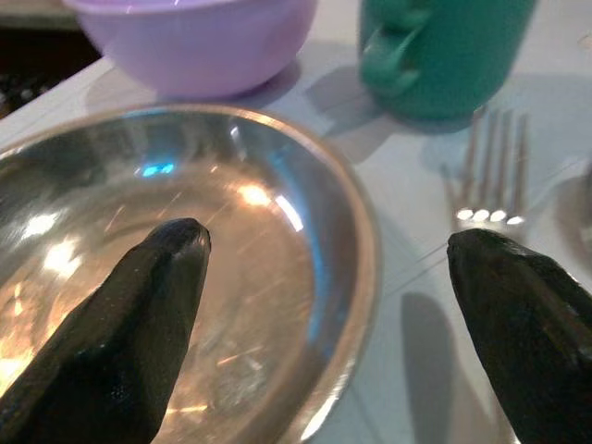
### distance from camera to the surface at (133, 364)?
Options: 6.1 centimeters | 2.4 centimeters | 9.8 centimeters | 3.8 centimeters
6.1 centimeters

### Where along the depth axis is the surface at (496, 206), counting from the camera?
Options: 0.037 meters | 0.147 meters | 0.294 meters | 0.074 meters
0.147 meters

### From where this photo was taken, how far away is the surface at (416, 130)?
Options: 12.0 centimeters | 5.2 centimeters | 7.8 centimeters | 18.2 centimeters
18.2 centimeters

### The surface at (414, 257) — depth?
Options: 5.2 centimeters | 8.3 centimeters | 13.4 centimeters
13.4 centimeters

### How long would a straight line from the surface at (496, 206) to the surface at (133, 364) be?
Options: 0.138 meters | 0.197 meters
0.138 meters

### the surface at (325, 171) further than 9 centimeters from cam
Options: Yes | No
Yes

